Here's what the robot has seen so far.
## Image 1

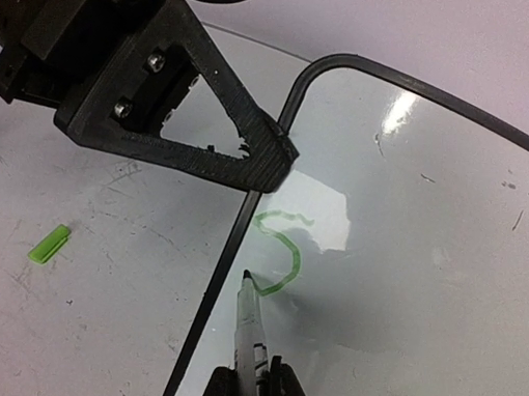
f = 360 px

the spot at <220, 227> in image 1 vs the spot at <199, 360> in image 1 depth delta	16.1 centimetres
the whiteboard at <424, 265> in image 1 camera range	12.9 centimetres
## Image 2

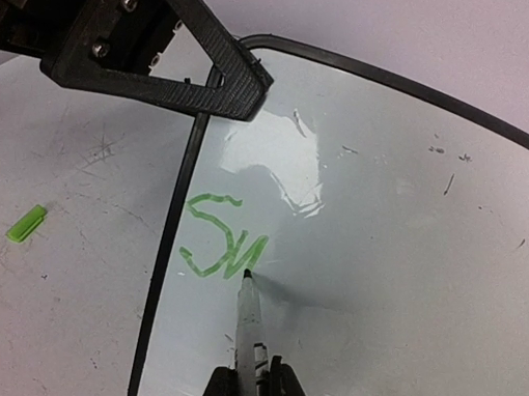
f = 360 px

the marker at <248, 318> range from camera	11.4 centimetres
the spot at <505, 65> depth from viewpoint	42.1 centimetres
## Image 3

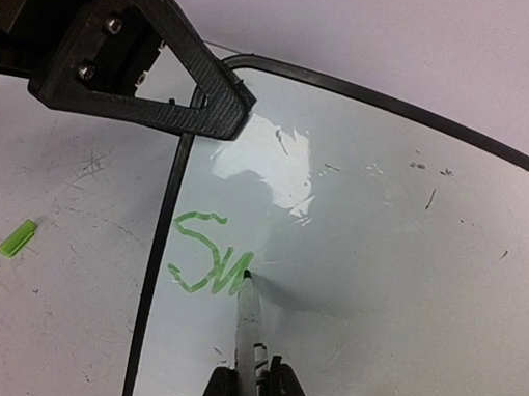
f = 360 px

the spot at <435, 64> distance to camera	48.1 centimetres
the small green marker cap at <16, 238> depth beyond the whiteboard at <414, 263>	13.4 centimetres
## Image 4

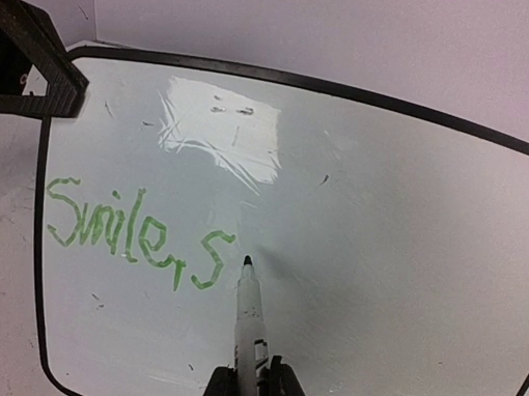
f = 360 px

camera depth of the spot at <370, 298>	15.2 centimetres
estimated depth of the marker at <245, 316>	10.8 centimetres
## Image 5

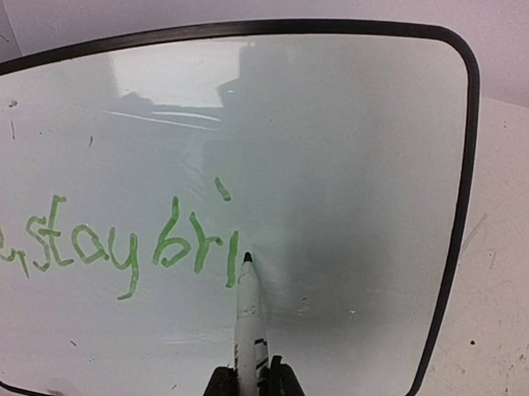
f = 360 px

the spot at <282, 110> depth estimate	13.0 centimetres
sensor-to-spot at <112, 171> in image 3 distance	34.9 centimetres
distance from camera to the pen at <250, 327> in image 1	10.8 centimetres
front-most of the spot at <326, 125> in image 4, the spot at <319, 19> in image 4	The spot at <326, 125> in image 4
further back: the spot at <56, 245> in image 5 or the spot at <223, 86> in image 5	The spot at <56, 245> in image 5
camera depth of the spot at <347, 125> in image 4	14.0 centimetres
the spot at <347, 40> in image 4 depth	55.2 centimetres
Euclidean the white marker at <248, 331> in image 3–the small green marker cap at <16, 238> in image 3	26.5 centimetres
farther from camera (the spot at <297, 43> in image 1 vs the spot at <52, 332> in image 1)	The spot at <297, 43> in image 1
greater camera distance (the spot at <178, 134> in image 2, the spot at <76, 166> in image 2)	The spot at <178, 134> in image 2
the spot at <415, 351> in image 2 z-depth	13.1 centimetres
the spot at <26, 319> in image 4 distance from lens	23.7 centimetres
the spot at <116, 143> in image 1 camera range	11.9 centimetres
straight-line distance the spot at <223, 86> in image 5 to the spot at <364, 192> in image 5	6.9 centimetres
